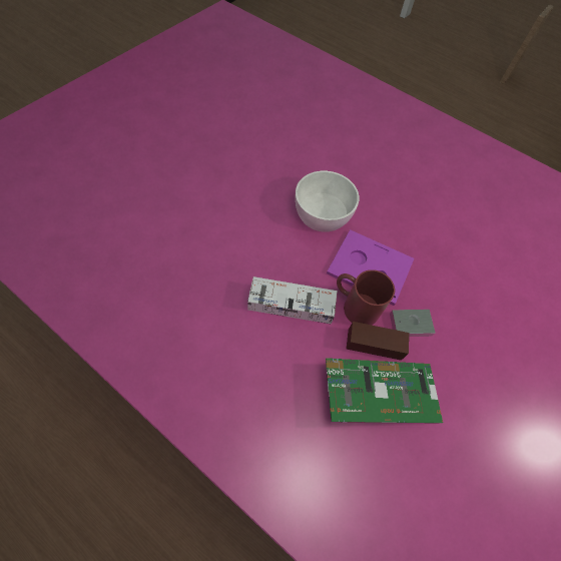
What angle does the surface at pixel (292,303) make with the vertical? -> About 89°
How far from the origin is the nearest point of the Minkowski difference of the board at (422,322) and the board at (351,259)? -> About 18 mm
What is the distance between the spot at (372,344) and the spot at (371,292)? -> About 129 mm
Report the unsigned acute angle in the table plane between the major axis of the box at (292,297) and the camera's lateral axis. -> About 9°
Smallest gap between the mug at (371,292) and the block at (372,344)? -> About 12 mm
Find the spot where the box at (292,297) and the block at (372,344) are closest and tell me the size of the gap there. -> About 38 mm
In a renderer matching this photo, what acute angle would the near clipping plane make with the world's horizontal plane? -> About 29°
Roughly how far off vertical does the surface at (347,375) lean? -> About 78°
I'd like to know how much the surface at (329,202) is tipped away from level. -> About 0°
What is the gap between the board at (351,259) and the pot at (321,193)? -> About 17 mm
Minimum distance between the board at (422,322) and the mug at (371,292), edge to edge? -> About 21 mm
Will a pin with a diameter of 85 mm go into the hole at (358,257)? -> No
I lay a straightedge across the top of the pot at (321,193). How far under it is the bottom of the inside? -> About 61 mm
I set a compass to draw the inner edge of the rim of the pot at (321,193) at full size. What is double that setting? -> About 143 mm
